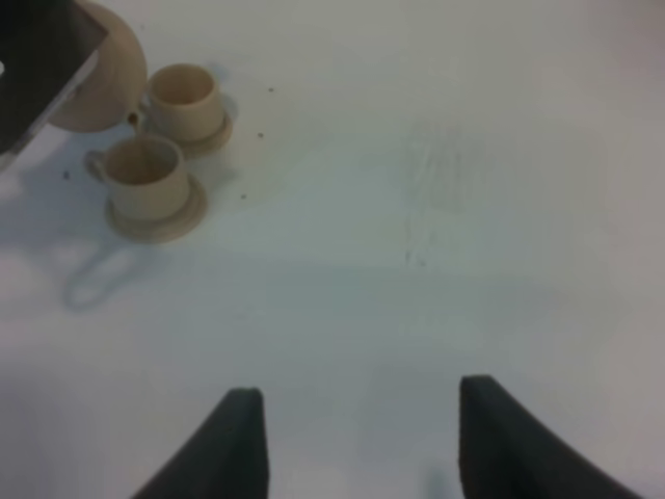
[request] Could you estimate how far the teacups at (144, 175) is from the camera?
Options: 262 mm | 831 mm | 147 mm | 466 mm
[reply] 466 mm
[request] How far into the scene is pixel (6, 411), counting from the camera?
Options: 758 mm | 381 mm
[reply] 381 mm
[request] farther from camera: pixel (431, 232) or pixel (49, 365)?
Options: pixel (431, 232) | pixel (49, 365)
[reply] pixel (431, 232)
[request] Distance of pixel (100, 231) from the lens?
Options: 218 mm | 467 mm | 1003 mm | 2151 mm
[reply] 467 mm
[request] Pixel (303, 258) to the teacups at (144, 175), how far?
Options: 132 mm | 191 mm | 91 mm
[reply] 132 mm
[request] how far apart pixel (165, 182) and pixel (431, 232)
Options: 375 mm | 1358 mm | 714 mm | 197 mm
[reply] 197 mm
[request] Find the depth of pixel (165, 182).
Options: 819 mm | 431 mm | 120 mm | 227 mm
[reply] 431 mm
[request] Depth to pixel (267, 323), please.
Options: 200 mm | 901 mm | 425 mm
[reply] 425 mm
